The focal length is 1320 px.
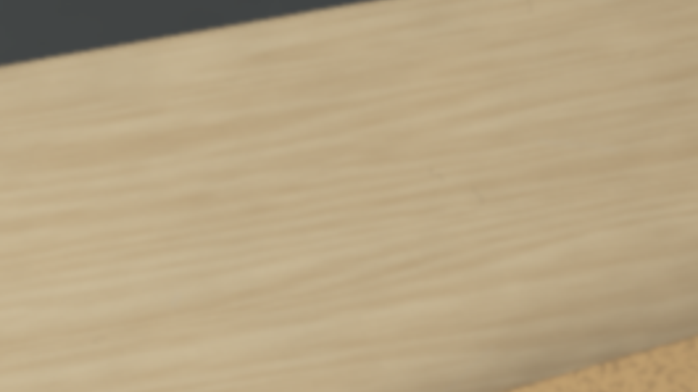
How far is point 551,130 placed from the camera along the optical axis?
0.963 ft

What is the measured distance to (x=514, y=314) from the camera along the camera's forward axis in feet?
0.872

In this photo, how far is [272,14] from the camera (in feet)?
1.052

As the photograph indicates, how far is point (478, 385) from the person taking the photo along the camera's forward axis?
0.842 feet

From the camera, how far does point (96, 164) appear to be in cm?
29.5

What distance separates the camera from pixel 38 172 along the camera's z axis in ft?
0.968
